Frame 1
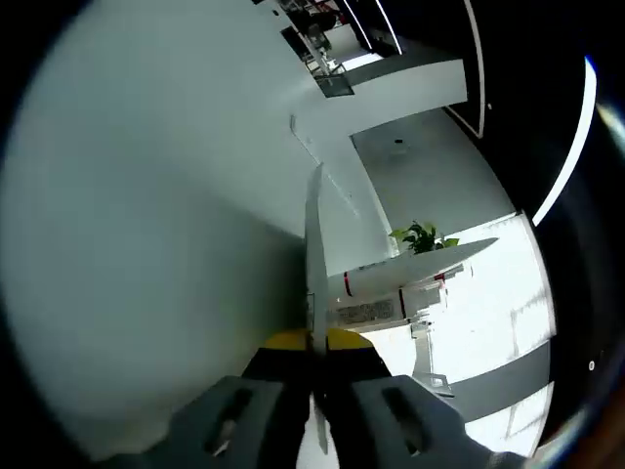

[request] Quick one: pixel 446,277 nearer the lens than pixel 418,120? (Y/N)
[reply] Y.
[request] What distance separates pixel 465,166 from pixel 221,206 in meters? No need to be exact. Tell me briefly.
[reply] Best guess: 3.23 m.
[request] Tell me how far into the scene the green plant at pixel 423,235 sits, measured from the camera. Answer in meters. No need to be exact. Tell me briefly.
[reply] Roughly 0.92 m from the viewpoint.
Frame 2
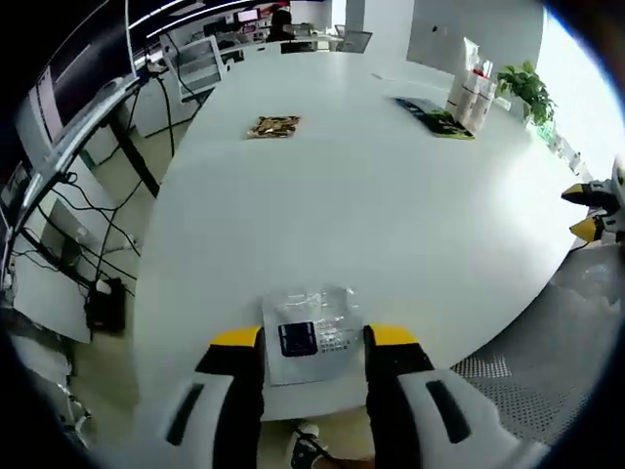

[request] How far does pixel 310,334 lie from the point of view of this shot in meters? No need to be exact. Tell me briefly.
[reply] 0.12 m.
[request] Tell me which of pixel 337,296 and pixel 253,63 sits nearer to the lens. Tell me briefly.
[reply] Pixel 337,296, I think.
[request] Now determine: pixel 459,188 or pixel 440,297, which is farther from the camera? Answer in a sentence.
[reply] Pixel 459,188 sits farther back.
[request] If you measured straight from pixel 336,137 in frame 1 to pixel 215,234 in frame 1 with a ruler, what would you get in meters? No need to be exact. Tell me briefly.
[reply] roughly 0.57 m
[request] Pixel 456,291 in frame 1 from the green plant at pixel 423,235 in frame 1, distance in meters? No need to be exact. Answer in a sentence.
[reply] The distance is about 1.59 m.
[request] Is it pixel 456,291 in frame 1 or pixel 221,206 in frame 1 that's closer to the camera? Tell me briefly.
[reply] Closer: pixel 221,206 in frame 1
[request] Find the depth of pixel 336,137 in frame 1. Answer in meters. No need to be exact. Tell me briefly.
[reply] 0.59 m from the camera.
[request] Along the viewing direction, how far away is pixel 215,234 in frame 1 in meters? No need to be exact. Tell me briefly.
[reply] 0.11 m, roughly.
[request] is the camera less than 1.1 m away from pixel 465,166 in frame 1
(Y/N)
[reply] N.
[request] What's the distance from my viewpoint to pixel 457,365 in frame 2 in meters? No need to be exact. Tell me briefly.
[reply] 0.10 m or so.
